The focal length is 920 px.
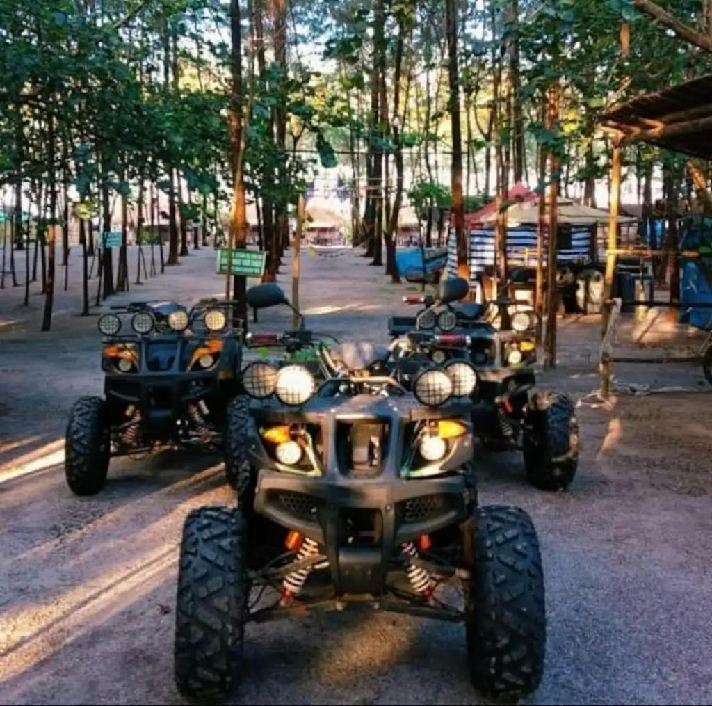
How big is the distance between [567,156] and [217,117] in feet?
12.8

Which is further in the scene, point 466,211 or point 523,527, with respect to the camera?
point 466,211

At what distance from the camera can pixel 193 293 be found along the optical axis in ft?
76.8

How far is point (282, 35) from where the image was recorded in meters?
21.3

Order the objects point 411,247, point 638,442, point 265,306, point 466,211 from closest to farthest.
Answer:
point 265,306
point 638,442
point 466,211
point 411,247

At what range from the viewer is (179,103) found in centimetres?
999

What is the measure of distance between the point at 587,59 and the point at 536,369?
414 centimetres

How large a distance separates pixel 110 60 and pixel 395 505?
6534 mm

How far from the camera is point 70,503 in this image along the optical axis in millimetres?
5895

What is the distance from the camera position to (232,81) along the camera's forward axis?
12.8 metres

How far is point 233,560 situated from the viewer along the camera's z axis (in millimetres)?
3254

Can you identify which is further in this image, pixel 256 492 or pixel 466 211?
pixel 466 211

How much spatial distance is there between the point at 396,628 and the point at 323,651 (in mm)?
382

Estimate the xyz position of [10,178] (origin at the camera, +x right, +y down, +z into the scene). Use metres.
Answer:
(-4.06, -2.05, 10.75)

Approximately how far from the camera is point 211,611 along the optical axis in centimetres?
316

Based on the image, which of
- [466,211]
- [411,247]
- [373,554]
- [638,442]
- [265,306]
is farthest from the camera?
[411,247]

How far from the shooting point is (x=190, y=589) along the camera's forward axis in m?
3.19

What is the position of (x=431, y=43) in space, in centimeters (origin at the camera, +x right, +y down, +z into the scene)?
(219, -900, 2664)

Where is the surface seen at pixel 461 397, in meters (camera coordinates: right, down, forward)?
(0.44, 0.19, 3.83)

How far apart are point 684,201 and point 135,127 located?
12.9 meters

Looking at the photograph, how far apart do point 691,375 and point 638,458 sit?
468 cm

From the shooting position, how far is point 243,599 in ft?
10.6

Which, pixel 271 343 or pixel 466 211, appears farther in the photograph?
pixel 466 211
